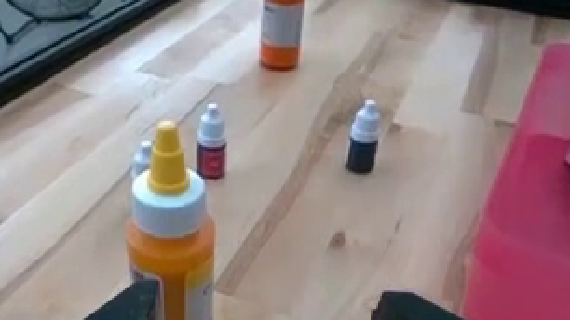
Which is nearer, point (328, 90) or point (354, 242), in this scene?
point (354, 242)

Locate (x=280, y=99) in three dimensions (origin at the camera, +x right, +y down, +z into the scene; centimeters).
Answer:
(-0.6, -4.8, 49.9)

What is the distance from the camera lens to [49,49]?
515 mm

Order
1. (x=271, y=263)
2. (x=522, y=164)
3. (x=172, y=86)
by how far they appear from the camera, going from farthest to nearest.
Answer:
(x=172, y=86)
(x=522, y=164)
(x=271, y=263)

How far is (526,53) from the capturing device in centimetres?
62.0

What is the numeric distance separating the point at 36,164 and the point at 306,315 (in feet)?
0.700

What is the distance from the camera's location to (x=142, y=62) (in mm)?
536

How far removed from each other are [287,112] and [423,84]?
0.135 metres

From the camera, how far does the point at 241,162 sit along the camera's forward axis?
417 mm

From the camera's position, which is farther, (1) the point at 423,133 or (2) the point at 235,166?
(1) the point at 423,133

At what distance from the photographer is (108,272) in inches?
12.44

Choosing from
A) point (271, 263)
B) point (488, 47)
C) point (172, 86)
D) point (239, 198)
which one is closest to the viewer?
point (271, 263)

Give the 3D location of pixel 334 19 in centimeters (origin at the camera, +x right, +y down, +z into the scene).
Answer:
(4.9, -14.7, 65.9)

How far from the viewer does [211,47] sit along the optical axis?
1.887 feet

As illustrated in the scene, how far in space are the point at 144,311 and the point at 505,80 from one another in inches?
20.74

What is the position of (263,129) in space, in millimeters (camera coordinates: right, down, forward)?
(-18, -22, 456)

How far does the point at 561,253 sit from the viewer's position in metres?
0.362

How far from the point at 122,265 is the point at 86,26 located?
318mm

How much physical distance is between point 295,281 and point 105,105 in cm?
23.4

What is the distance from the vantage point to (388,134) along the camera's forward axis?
46.5 centimetres

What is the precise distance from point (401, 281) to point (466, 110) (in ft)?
0.722

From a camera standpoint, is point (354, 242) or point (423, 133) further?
point (423, 133)

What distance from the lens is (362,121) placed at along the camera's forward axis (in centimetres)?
40.1
